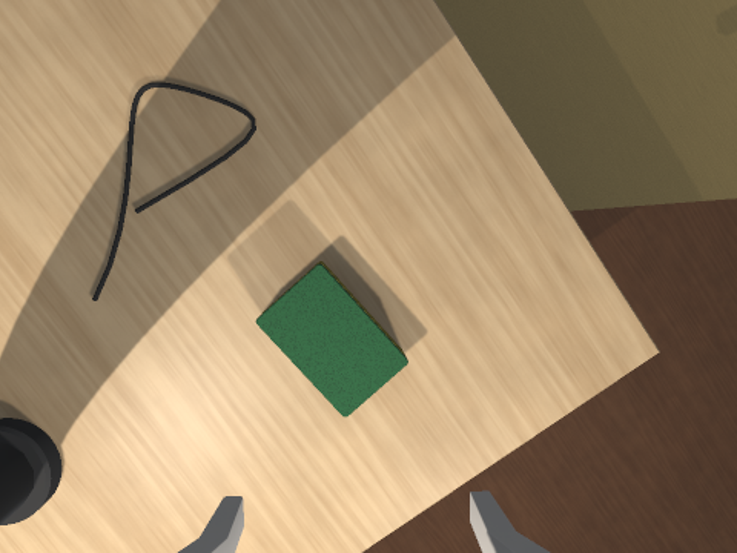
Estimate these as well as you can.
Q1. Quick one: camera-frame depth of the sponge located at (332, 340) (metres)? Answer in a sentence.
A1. From the lens, the sponge located at (332, 340) is about 0.396 m away.

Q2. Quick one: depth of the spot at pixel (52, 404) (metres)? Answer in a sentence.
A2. From the lens, the spot at pixel (52, 404) is about 0.422 m away.

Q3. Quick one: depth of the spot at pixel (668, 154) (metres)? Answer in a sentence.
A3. From the lens, the spot at pixel (668, 154) is about 0.725 m away.

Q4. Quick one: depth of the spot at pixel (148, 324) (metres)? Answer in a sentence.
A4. From the lens, the spot at pixel (148, 324) is about 0.421 m away.

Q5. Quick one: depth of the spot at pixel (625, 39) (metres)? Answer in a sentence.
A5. From the lens, the spot at pixel (625, 39) is about 0.658 m away.

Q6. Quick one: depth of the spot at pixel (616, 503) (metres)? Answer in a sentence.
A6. From the lens, the spot at pixel (616, 503) is about 1.252 m away.

